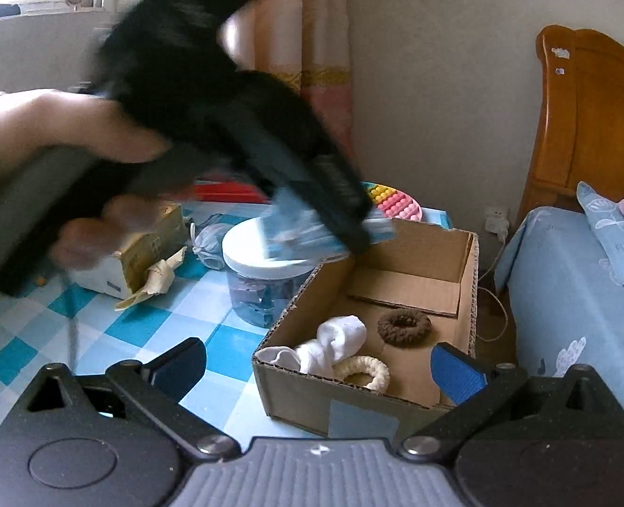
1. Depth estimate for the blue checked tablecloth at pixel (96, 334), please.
30.5 cm.
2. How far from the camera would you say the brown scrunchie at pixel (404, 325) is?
32.0 cm.
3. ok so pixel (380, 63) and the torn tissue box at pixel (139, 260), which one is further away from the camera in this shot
Pixel (380, 63).
